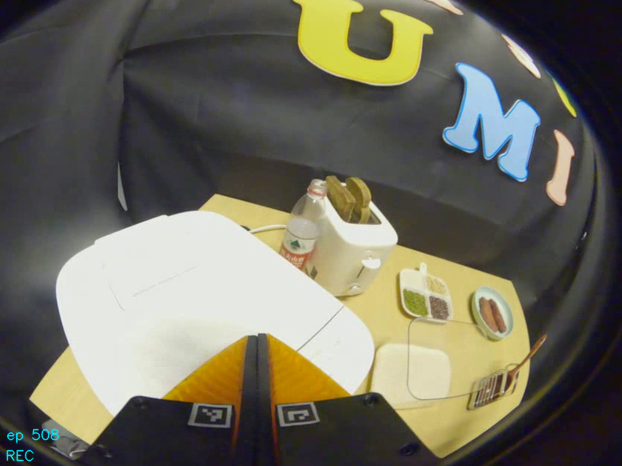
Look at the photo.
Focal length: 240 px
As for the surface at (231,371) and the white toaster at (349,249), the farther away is the white toaster at (349,249).
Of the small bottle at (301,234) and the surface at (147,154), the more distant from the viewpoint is the surface at (147,154).
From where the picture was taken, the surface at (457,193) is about 60.8cm away.
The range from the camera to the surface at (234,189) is 69.0cm.
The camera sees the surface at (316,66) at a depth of 44.0cm.
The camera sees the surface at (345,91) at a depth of 48.2cm.
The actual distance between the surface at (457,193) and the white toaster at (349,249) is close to 44.7cm.
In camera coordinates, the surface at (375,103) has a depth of 49.2cm.
